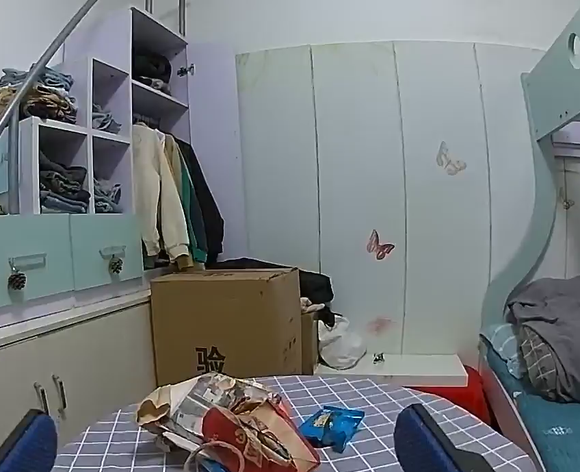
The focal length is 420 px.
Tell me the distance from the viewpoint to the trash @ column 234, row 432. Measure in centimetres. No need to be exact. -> The trash @ column 234, row 432 sits about 41 cm away.
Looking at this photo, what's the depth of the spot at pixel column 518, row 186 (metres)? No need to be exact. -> It's about 1.70 m away.
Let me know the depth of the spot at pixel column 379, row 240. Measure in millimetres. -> It's roughly 1867 mm from the lens.
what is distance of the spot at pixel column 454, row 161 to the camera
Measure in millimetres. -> Close to 1779 mm.
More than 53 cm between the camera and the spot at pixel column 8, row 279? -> yes
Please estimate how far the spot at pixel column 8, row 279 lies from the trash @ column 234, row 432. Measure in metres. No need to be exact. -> Somewhere around 0.84 m.
